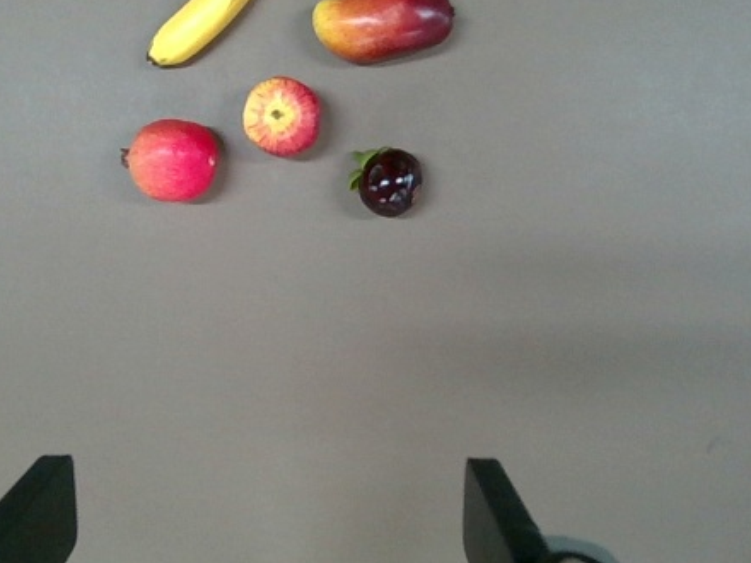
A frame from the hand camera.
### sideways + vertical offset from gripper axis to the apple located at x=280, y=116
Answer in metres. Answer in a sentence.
The in-plane displacement from the gripper axis to the apple located at x=280, y=116 amounts to 0.016 metres to the left and 0.134 metres up.

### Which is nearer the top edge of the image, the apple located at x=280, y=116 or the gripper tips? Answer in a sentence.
The apple located at x=280, y=116 is nearer the top of the image than the gripper tips.

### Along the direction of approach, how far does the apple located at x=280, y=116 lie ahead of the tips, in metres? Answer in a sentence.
Depth-wise, along the approach, the apple located at x=280, y=116 lies in front of the fingers by 0.417 metres.

